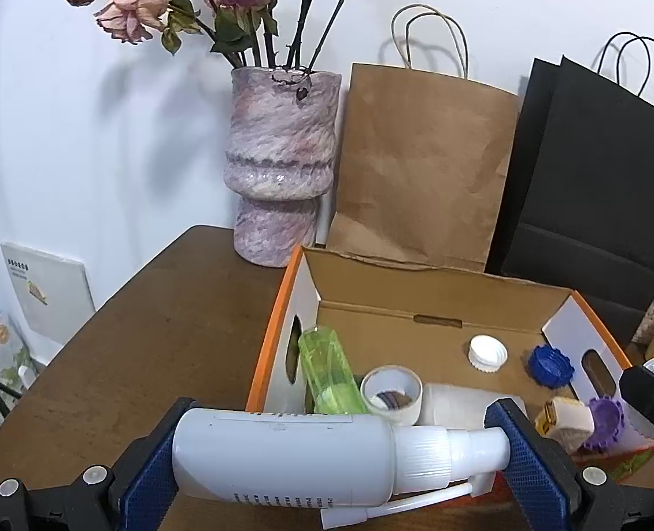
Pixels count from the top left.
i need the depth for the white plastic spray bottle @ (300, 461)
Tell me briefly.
From the lens, the white plastic spray bottle @ (300, 461) is about 8 centimetres away.
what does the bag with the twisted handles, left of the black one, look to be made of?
It looks like it's made of kraft paper.
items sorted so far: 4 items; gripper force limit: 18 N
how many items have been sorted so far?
4 items have been sorted so far.
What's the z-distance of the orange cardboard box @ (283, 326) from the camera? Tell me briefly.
The orange cardboard box @ (283, 326) appears at a camera distance of 25 centimetres.
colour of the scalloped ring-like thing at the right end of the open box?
Purple
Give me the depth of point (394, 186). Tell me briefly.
In camera coordinates, point (394, 186) has a depth of 41 centimetres.
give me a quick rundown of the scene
The gripper is holding a white spray bottle sideways in front of an open cardboard box on a dark brown table. The box has a roll of tape, some caps and a clear green item in it. Behind it are a marbled vase of flowers and two paper bags against a white wall.
